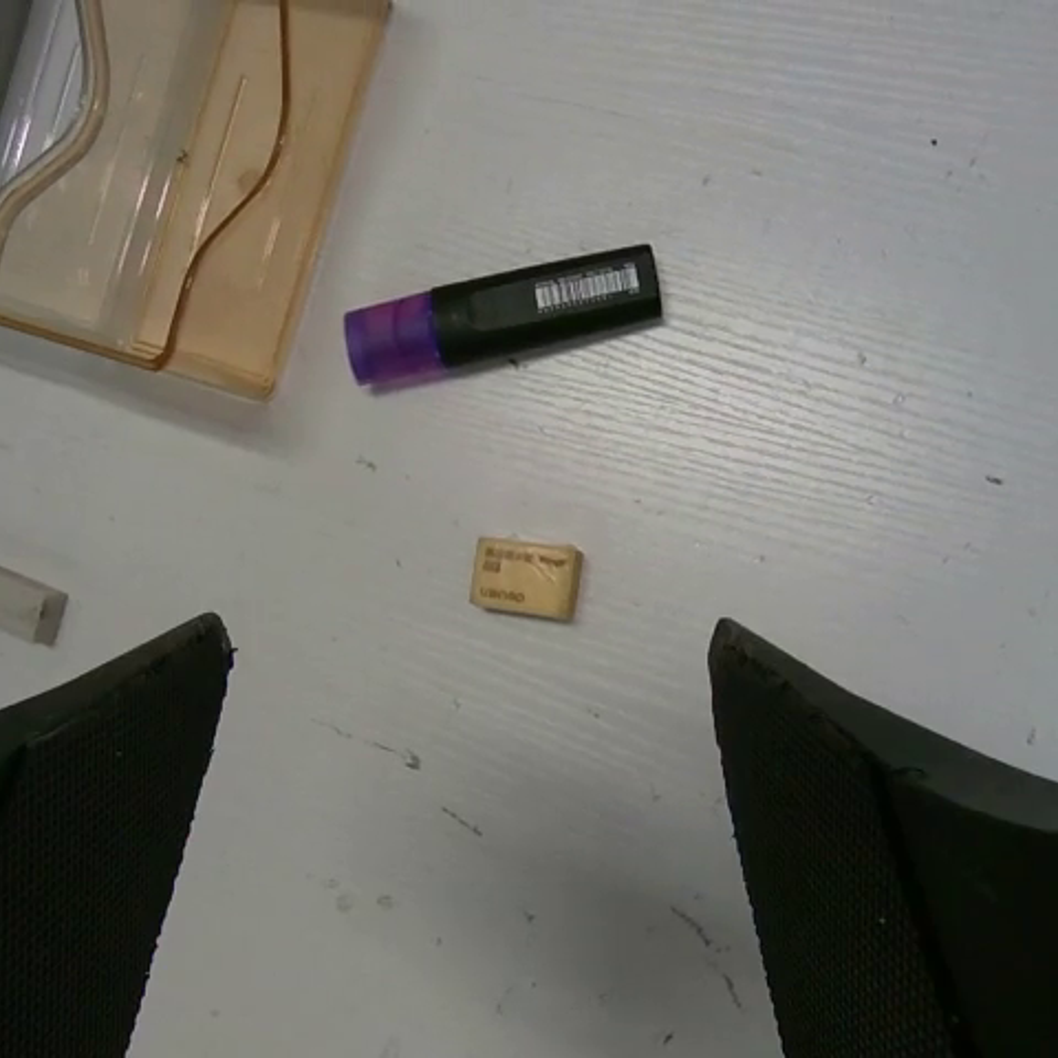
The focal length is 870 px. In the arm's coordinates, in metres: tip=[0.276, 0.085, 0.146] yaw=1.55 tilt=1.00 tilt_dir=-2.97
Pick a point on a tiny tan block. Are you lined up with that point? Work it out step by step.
Tiny tan block: at (519, 578)
Spot straight below the gripper: (599, 627)
Error right in the picture ~ -0.023 m
Error up in the picture ~ 0.016 m
Picture right, in the arm's axes = (cos(yaw), sin(yaw)) = (cos(1.55), sin(1.55)) = (0.021, 1.000)
Picture up, in the arm's axes = (-sin(yaw), cos(yaw)) = (-1.000, 0.021)
Move = error right * picture right + error up * picture up = -0.023 * (0.021, 1.000) + 0.016 * (-1.000, 0.021) = (-0.016, -0.023) m
Goal = tip + move = (0.276, 0.085) + (-0.016, -0.023) = (0.260, 0.062) m
Length of the move = sqrt((-0.016)**2 + (-0.023)**2) = 0.028 m
Lined up (within 0.02 m)? 0.028 >= 0.02, so no
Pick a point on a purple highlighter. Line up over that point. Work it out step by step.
Purple highlighter: at (461, 325)
Spot straight below the gripper: (599, 627)
Error right in the picture ~ -0.042 m
Error up in the picture ~ 0.097 m
Picture right, in the arm's axes = (cos(yaw), sin(yaw)) = (cos(1.55), sin(1.55)) = (0.021, 1.000)
Picture up, in the arm's axes = (-sin(yaw), cos(yaw)) = (-1.000, 0.021)
Move = error right * picture right + error up * picture up = -0.042 * (0.021, 1.000) + 0.097 * (-1.000, 0.021) = (-0.098, -0.040) m
Goal = tip + move = (0.276, 0.085) + (-0.098, -0.040) = (0.178, 0.045) m
Length of the move = sqrt((-0.098)**2 + (-0.040)**2) = 0.106 m
Lined up to begin with (within 0.02 m)? 0.106 >= 0.02, so no
